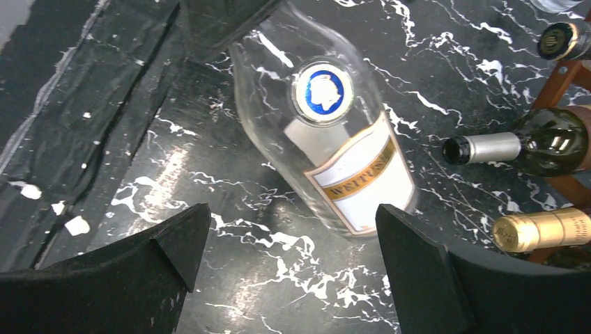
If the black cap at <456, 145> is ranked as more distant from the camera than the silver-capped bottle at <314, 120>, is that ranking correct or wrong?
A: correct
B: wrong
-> A
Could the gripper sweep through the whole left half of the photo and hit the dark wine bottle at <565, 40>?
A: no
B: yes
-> A
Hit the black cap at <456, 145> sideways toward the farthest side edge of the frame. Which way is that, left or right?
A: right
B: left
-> B
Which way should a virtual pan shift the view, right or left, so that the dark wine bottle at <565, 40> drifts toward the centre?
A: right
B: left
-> A
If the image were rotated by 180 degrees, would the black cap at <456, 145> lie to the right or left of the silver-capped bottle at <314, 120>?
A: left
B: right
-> A
